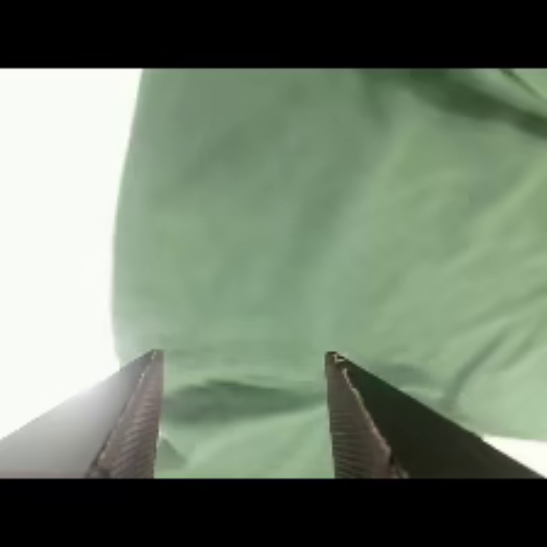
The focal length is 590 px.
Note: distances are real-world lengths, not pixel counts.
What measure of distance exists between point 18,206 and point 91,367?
79 millimetres

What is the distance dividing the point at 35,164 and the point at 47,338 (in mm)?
71

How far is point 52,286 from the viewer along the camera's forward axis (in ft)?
0.716

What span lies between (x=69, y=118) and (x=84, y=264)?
56 millimetres

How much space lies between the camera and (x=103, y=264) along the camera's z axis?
22.5 cm

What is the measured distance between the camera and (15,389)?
0.233 metres

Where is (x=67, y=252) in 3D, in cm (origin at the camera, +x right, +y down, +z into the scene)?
(-6.8, -1.1, 21.4)

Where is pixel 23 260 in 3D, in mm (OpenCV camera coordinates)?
(-82, -8, 207)

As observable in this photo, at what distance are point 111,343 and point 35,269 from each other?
0.049 meters

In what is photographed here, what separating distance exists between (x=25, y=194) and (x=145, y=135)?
0.045m

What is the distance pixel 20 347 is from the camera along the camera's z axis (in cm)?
22.5

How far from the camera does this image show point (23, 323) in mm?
220

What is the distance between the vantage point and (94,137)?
197mm

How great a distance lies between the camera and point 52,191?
0.655 feet

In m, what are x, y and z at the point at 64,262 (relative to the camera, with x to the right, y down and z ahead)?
(-0.070, -0.008, 0.215)

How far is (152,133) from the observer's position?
205mm

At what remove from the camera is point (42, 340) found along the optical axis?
0.228 meters
